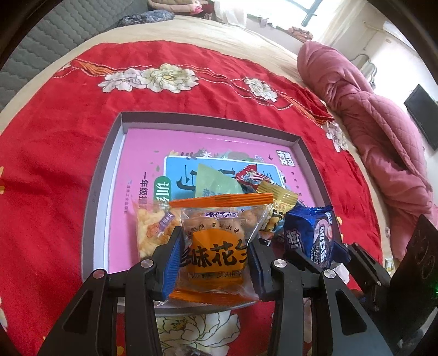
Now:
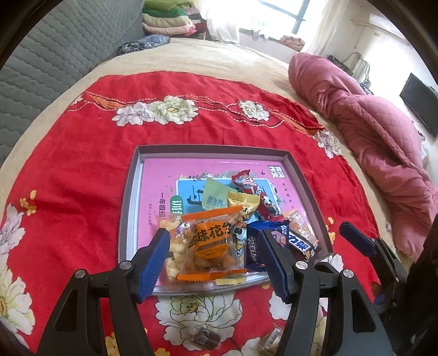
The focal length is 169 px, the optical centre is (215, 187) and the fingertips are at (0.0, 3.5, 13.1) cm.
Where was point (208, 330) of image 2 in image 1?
[198, 351]
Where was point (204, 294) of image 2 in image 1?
[194, 310]
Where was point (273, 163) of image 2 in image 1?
[282, 148]
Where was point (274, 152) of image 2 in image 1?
[283, 135]
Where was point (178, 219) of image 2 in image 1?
[163, 209]
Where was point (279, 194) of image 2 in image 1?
[288, 184]
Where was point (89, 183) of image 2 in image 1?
[59, 156]
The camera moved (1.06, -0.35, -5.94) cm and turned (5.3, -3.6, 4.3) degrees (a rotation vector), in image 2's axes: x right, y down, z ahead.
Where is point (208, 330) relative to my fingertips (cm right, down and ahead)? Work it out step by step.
In image 1: (198, 351)
Lens distortion: too large to triangulate
Depth by eye ≈ 15.0 cm
Right of the camera ≈ -0.9 cm
Down from the camera ≈ 17.3 cm
From the fingertips = (right, down, depth) − fingertips = (-0.9, 17.3, 15.0) − (0.0, 3.5, 13.1) = (-0.9, 13.8, 1.9) cm
Between the fingers? no
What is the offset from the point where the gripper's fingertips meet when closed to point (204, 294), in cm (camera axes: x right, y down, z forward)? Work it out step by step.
In image 1: (194, 310)
Lens distortion: too large to triangulate
Depth by eye ≈ 17.7 cm
Right of the camera ≈ -1.4 cm
Down from the camera ≈ 13.1 cm
From the fingertips = (right, down, depth) − fingertips = (-1.4, 13.1, 17.7) − (0.0, 3.5, 13.1) = (-1.4, 9.6, 4.6) cm
Between the fingers? no
